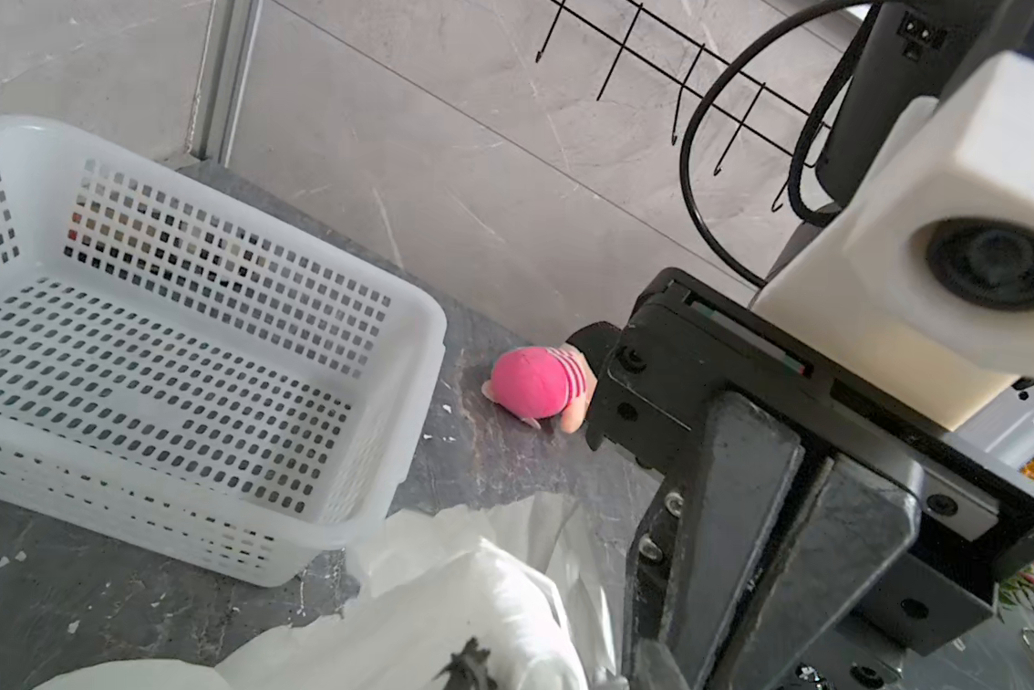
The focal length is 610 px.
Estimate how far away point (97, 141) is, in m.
0.474
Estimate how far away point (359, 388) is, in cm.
54.2
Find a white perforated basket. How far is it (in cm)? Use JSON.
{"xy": [2, 308], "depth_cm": 45.2}
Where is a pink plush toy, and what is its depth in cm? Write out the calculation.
Location: (542, 380)
Edges: (523, 420), (566, 344)
Apparent size = sqrt((566 - 523)^2 + (420 - 344)^2) = 87 px
Actual size ≈ 8.7 cm
Depth = focal length * actual size / apparent size = 610 * 8.7 / 87 = 61.0 cm
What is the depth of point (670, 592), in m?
0.122
